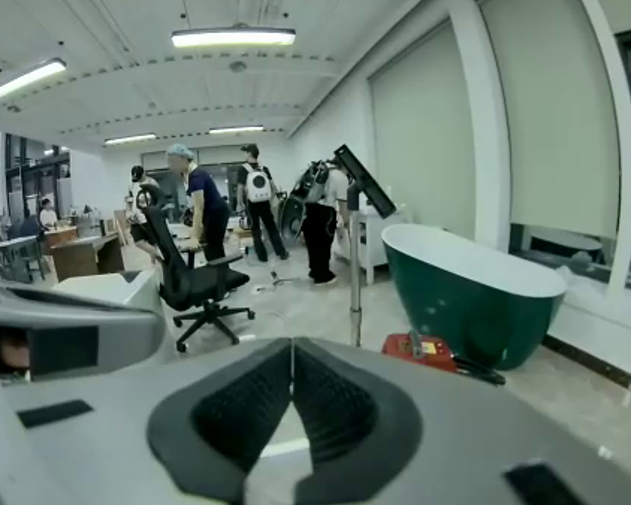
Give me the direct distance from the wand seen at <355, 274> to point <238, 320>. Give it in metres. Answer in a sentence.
The 3D distance between the wand seen at <355, 274> and point <238, 320> comes to 1.41m.

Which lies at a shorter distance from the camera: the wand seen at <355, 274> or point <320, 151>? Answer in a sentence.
For the wand seen at <355, 274> versus point <320, 151>, closer to the camera is the wand seen at <355, 274>.

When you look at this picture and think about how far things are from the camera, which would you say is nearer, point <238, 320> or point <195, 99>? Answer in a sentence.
Looking at point <238, 320> and point <195, 99>, what sits nearer the lens is point <238, 320>.

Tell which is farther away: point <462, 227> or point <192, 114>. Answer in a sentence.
When point <462, 227> and point <192, 114> are compared by camera distance, the farther is point <192, 114>.

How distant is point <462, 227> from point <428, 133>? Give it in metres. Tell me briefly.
Measured in 3D, the distance from point <428, 133> to point <462, 227> is 1.00m.

